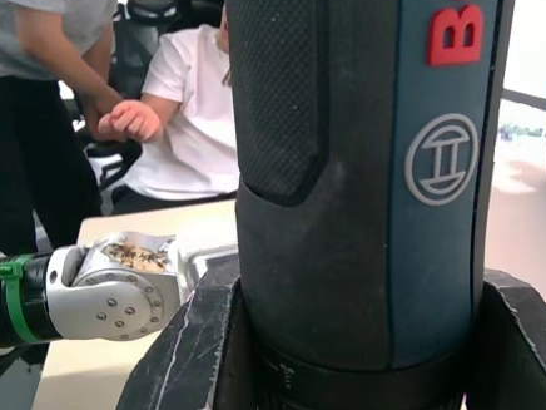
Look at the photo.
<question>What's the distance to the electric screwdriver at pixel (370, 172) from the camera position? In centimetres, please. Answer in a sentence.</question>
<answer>It's 5.7 cm away.</answer>
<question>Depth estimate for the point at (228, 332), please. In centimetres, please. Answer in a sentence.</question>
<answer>The point at (228, 332) sits about 6.7 cm away.</answer>
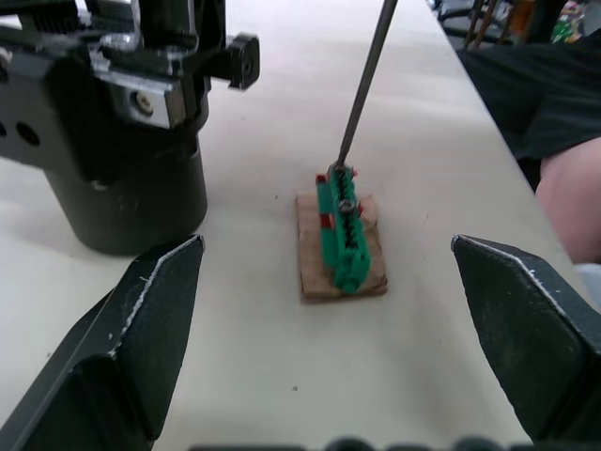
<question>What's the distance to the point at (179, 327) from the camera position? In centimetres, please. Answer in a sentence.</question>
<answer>It's 9.1 cm away.</answer>
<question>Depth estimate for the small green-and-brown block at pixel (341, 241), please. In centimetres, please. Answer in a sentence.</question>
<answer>The small green-and-brown block at pixel (341, 241) sits about 11.2 cm away.</answer>
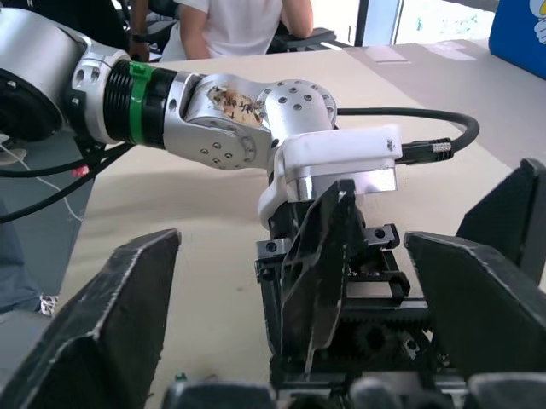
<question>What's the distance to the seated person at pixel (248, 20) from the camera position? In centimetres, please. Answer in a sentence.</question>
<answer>It's 113.0 cm away.</answer>
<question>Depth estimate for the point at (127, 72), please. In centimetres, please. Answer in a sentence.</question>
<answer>The point at (127, 72) sits about 21.4 cm away.</answer>
